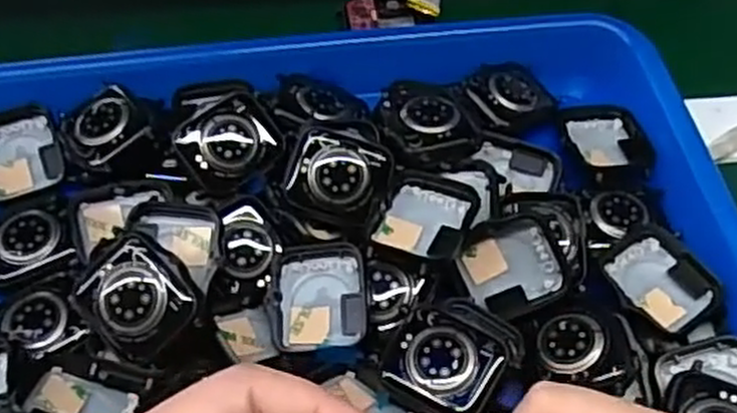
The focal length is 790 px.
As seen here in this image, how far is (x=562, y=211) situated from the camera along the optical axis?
320 millimetres

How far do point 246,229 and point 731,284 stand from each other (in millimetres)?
190

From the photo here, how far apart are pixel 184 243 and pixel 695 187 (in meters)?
0.210

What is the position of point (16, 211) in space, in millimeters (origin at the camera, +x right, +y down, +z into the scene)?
(-145, 2, 325)

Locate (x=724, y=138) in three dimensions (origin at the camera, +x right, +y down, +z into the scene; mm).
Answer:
(170, -32, 376)

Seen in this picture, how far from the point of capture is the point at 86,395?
0.282 m

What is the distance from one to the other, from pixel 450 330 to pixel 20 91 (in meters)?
0.219

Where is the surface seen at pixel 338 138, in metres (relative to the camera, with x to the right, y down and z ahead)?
(-0.012, -0.027, 0.316)

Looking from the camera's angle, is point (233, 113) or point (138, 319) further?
point (233, 113)

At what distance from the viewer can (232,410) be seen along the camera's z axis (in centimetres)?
20.3

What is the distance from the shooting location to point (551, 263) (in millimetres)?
302

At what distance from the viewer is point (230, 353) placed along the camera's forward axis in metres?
0.274

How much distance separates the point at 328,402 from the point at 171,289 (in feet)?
0.287

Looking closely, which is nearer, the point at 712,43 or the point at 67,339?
the point at 67,339

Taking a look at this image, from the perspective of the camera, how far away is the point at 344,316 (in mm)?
295

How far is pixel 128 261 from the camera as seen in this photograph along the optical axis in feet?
0.909

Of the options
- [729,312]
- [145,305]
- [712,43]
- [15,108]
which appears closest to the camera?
[145,305]

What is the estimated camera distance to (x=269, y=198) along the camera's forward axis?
31.6 centimetres

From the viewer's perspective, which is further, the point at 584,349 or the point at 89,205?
the point at 89,205

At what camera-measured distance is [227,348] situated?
0.274 meters

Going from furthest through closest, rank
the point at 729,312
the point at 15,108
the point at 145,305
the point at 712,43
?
the point at 712,43
the point at 15,108
the point at 729,312
the point at 145,305

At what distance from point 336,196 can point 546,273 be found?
0.087 metres
